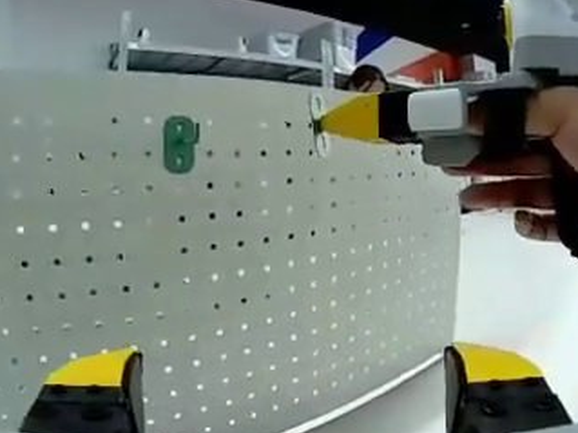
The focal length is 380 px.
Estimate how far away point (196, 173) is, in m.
0.30
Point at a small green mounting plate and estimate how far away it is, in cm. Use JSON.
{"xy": [182, 131], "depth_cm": 29.4}
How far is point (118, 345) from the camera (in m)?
0.26
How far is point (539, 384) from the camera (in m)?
0.07
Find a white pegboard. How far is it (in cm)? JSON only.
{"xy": [17, 230], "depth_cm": 22.2}
